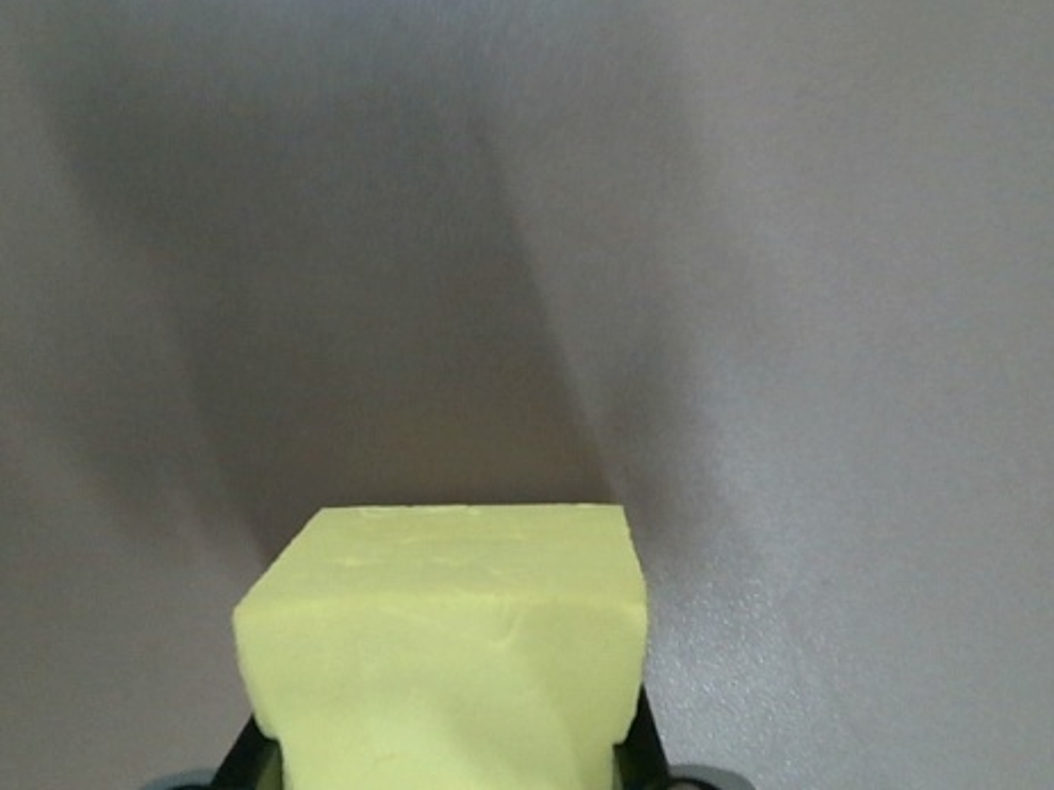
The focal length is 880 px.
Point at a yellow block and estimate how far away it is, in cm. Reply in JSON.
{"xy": [442, 656], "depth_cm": 12.8}
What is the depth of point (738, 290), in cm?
18.4
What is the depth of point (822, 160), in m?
0.180
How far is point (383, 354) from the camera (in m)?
0.187
